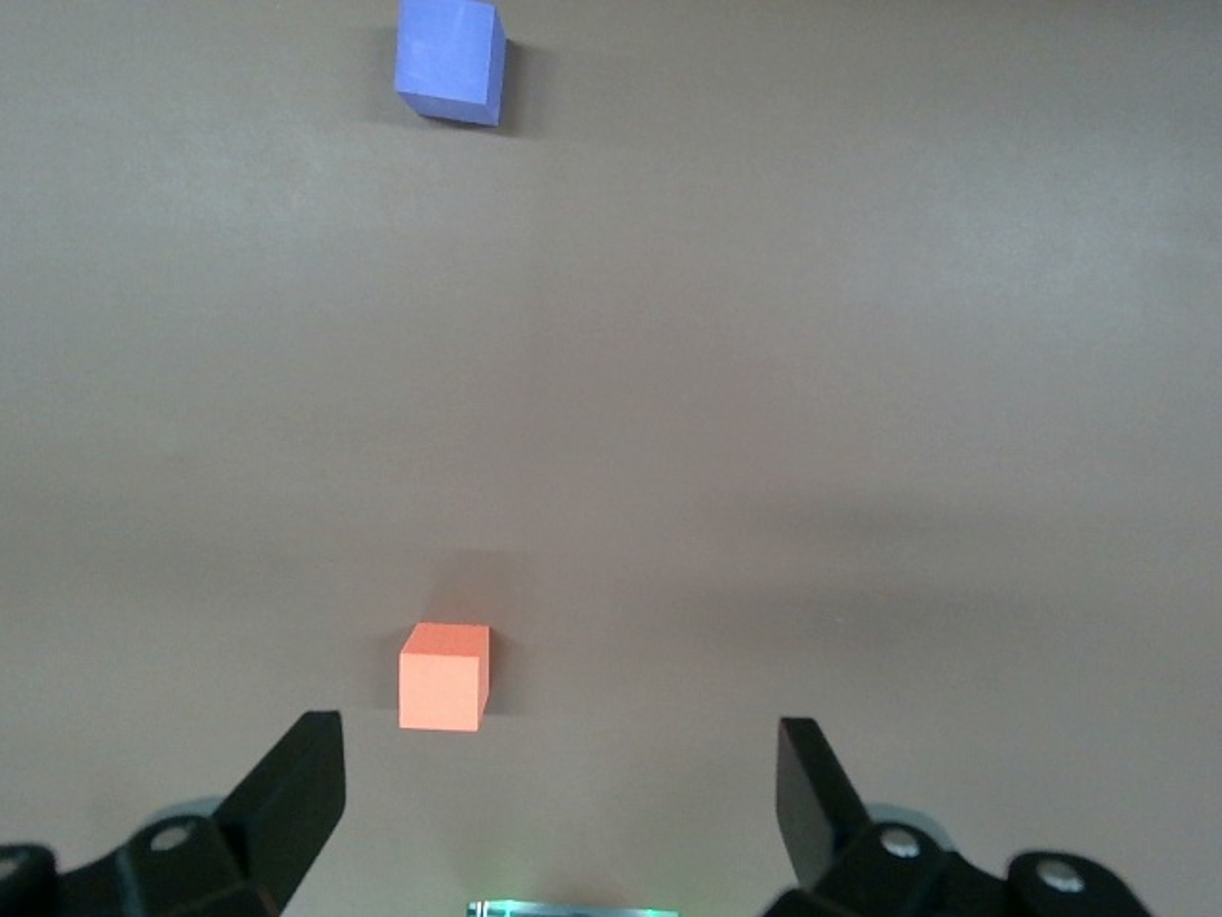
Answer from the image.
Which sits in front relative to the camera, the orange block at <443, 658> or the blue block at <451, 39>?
The blue block is nearer.
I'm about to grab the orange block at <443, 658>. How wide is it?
Probably around 66 mm.
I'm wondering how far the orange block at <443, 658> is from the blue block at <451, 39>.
approx 433 mm
